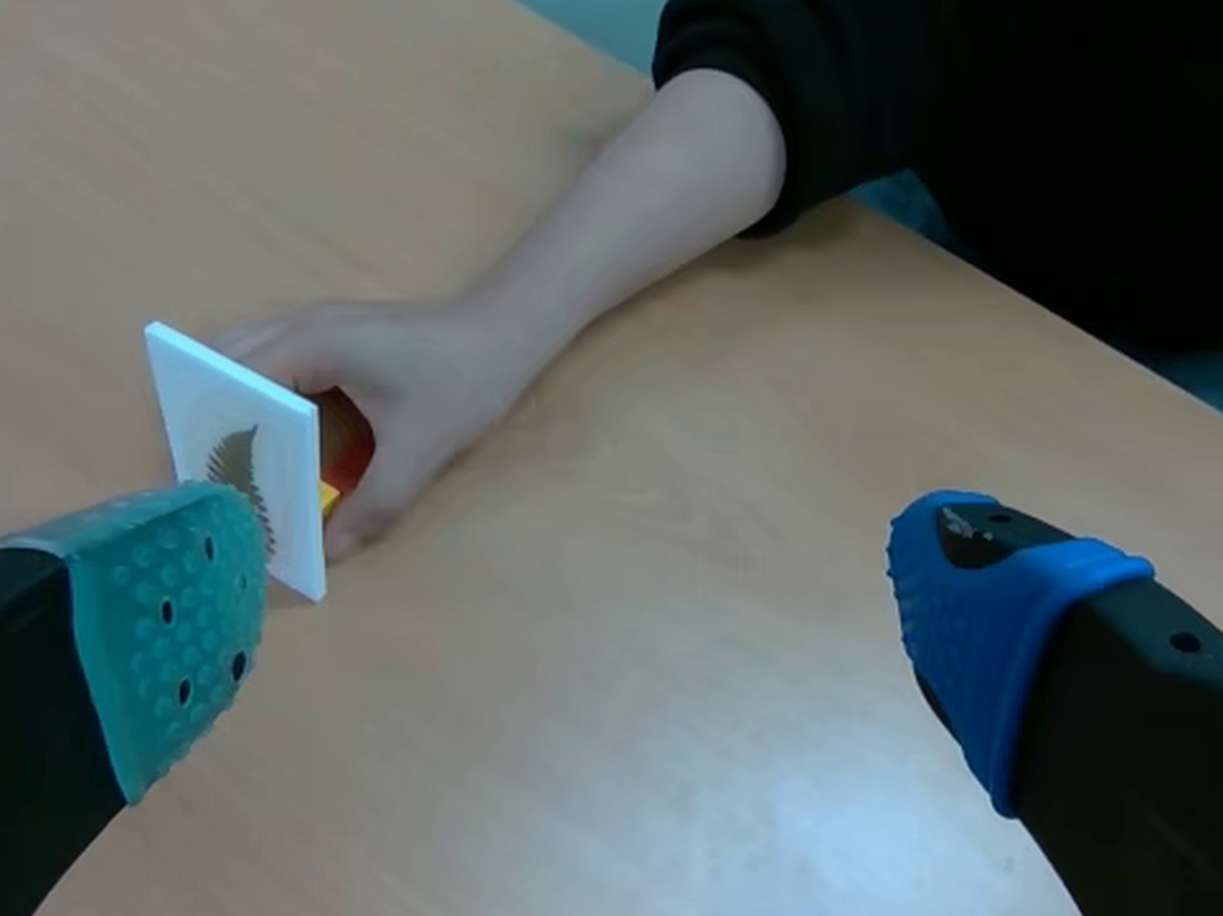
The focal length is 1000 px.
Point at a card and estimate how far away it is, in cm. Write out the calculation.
Position in the image: (242, 432)
Endpoints: (145, 335), (322, 521)
Size in the image = √((322 - 145)² + (521 - 335)²) = 257 px
Actual size ≈ 8.3 cm
Distance = focal length × actual size / size in the image = 1000 × 8.3 / 257 = 32.3 cm
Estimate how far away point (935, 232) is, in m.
0.817
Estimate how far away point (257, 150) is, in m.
0.523
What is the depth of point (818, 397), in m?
0.525
